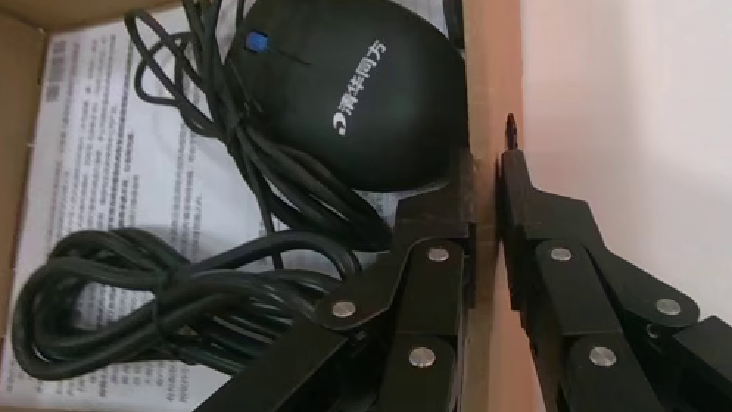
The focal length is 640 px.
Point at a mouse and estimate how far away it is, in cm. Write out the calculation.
Position in the image: (346, 66)
Edge pixels: (307, 152), (403, 7)
Apparent size = sqrt((403 - 307)**2 + (152 - 7)**2) = 174 px
True size ~ 5.1 cm
Distance = focal length * true size / apparent size = 640 * 5.1 / 174 = 18.8 cm
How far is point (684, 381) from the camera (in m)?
0.092
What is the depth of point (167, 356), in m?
0.216
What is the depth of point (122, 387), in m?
0.237
